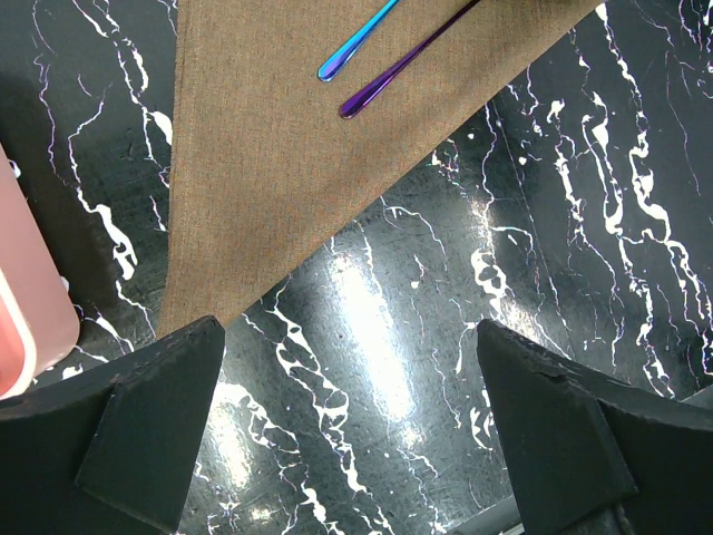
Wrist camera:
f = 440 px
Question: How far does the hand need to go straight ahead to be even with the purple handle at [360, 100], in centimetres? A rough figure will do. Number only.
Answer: 22

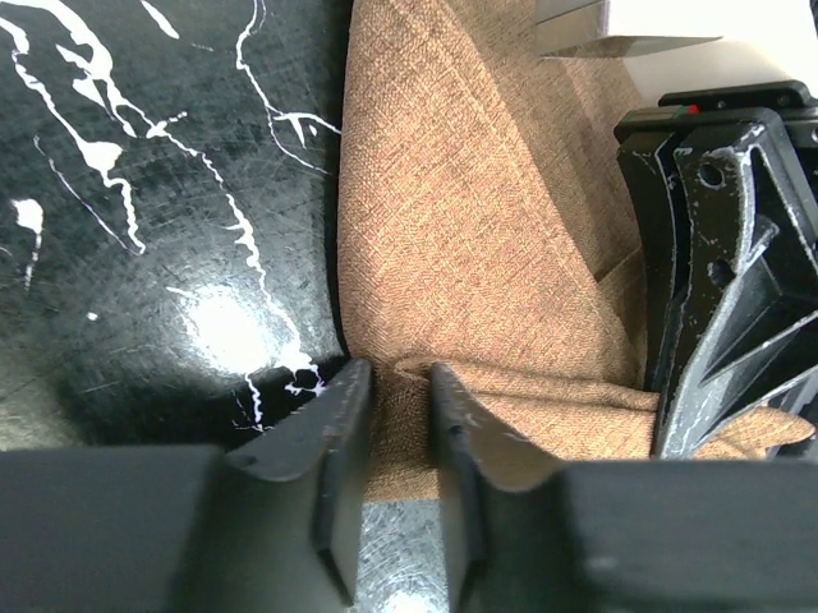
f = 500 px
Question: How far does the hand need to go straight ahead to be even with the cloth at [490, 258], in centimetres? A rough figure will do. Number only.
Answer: 4

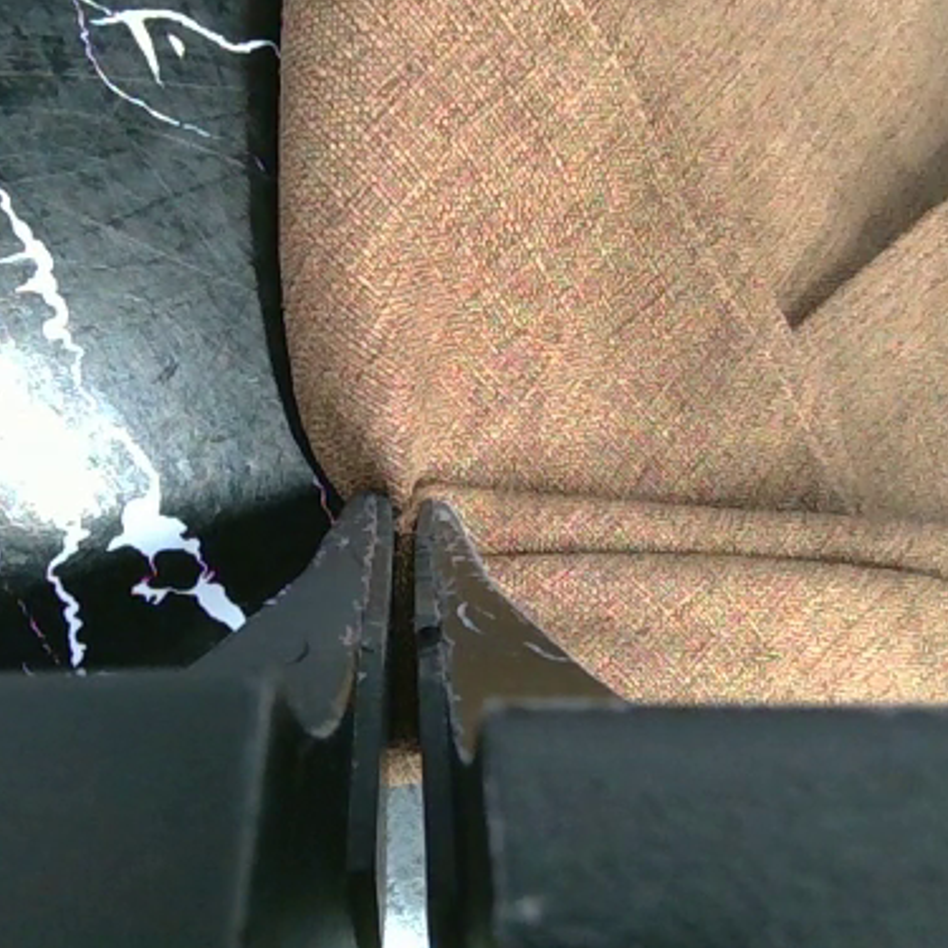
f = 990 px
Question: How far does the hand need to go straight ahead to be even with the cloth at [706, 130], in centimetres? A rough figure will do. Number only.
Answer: 8

